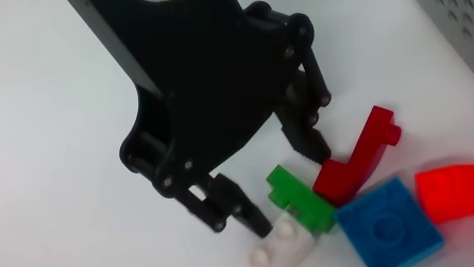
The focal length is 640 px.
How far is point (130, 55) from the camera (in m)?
0.194
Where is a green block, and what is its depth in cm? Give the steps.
Position in the image: (301, 197)
Edge pixels: (268, 177), (333, 227)
Size in pixels = √((333 - 268)² + (227 - 177)²) = 82 px
Real size ≈ 3.4 cm
Depth = focal length · real size / size in pixels = 640 · 3.4 / 82 = 26.5 cm
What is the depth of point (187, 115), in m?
0.215
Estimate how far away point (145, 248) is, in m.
0.303
